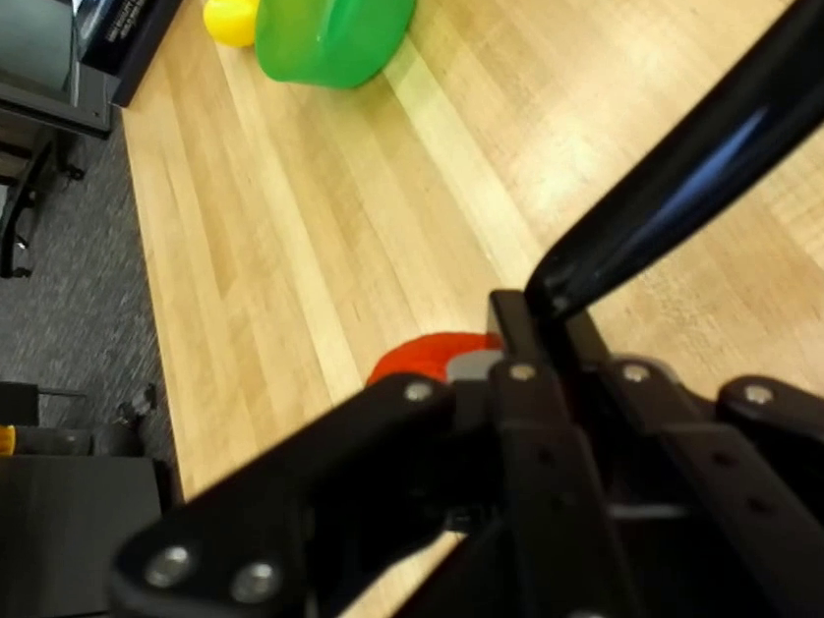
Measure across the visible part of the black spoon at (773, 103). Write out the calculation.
Real size ~ 1.4 cm
Opposite edges: (734, 65), (809, 137)
Size in the image = sqrt((809 - 734)**2 + (137 - 65)**2) = 104 px
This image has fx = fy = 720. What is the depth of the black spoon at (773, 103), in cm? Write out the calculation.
Distance = focal length * real size / size in the image = 720 * 1.4 / 104 = 9.7 cm
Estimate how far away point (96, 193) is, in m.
3.843
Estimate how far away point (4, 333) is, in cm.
462.2
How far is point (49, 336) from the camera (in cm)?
394.9
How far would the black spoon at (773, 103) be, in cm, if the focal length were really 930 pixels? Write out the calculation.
Distance = focal length * real size / size in the image = 930 * 1.4 / 104 = 12.5 cm
